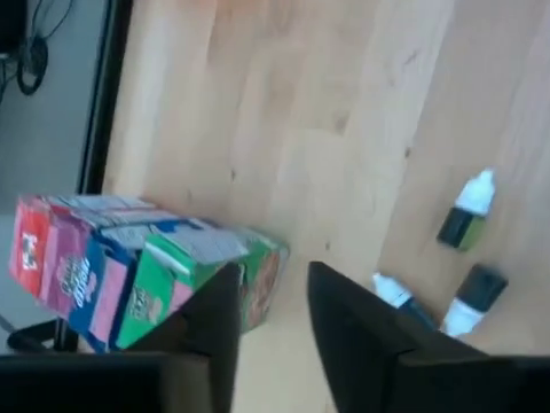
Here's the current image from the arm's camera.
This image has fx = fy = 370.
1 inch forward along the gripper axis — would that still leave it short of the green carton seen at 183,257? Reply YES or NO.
YES

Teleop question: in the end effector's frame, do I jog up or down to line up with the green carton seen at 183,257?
Go down.

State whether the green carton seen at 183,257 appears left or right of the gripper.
I'd say left.

